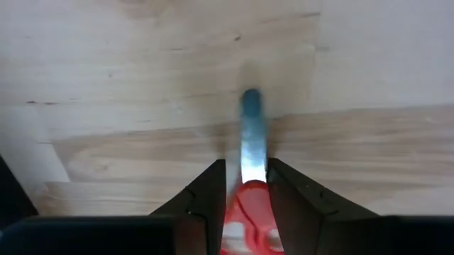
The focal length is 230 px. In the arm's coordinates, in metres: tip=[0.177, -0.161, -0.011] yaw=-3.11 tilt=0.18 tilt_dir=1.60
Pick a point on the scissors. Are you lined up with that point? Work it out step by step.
Scissors: at (250, 205)
Spot straight below the gripper: (249, 169)
Gap right in the image ≈ 0.001 m
Gap up in the image ≈ -0.015 m
Image right, in the arm's axes = (cos(yaw), sin(yaw)) = (cos(-3.11), sin(-3.11)) = (-1.000, -0.032)
Image up, in the arm's axes = (-sin(yaw), cos(yaw)) = (0.032, -1.000)
Move = gap right × image right + gap up × image up = 0.001 × (-1.000, -0.032) + (-0.015) × (0.032, -1.000) = (-0.001, 0.015) m
New position = tip + move = (0.177, -0.161) + (-0.001, 0.015) = (0.176, -0.146) m
Length of the move = √((-0.001)² + 0.015²) = 0.015 m
Lined up (within 0.02 m)? 0.015 < 0.02, so yes
